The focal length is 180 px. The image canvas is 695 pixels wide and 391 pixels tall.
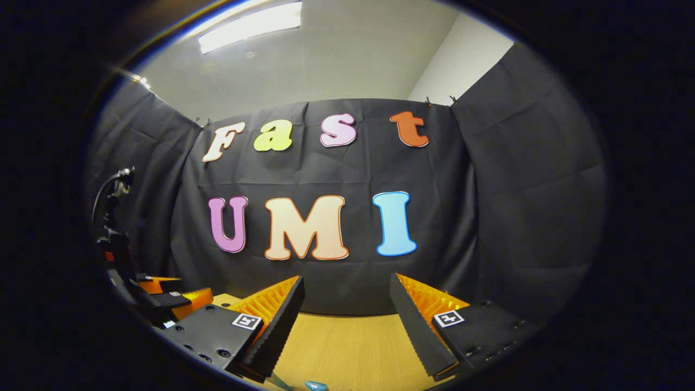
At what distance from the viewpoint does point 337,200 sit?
2.617 ft

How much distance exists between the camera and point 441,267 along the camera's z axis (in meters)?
0.71

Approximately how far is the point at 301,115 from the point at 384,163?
0.64m

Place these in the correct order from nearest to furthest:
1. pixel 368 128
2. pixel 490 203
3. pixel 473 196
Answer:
pixel 490 203 < pixel 473 196 < pixel 368 128

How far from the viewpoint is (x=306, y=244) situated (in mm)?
736

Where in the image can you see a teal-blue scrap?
[316,386]

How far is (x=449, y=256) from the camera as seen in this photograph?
71.1cm

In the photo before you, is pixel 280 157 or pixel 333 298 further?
pixel 280 157

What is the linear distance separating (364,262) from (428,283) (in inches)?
13.91

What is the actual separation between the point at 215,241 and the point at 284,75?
7.995ft

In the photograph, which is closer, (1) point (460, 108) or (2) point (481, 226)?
(2) point (481, 226)

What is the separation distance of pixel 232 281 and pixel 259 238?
1.169ft

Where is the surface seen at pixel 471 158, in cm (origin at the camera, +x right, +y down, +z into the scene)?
(69.9, -26.9, 77.9)

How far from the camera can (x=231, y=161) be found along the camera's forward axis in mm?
860

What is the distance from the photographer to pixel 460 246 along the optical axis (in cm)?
71.2

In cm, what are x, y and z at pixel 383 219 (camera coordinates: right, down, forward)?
(15.8, 10.0, 77.1)

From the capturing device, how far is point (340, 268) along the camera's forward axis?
715 millimetres

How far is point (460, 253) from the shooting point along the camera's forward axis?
2.335 feet
